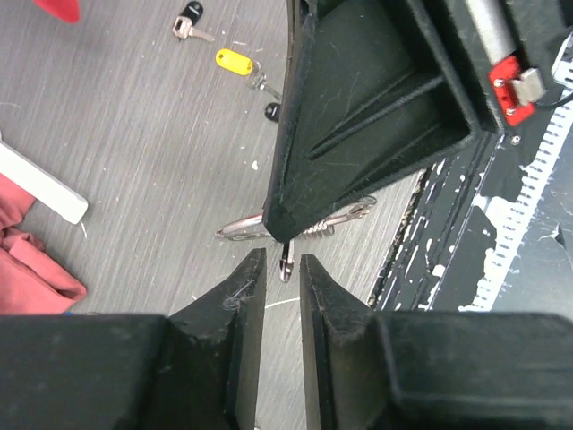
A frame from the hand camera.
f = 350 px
1. What distance is the surface at x=166, y=399 from the camera at (centimeters)? Digits only.
3.4
2. How far is the surface at x=426, y=207 from where the picture was taken (centimeters)? Digits only.
42.0
3. Find the distance between the surface at x=122, y=142 and the camera. I need it in centimeters. Digits only.
44.9
4. Can you measure the surface at x=540, y=170 to the surface at x=122, y=142 (centimeters)? Digits only.
51.2
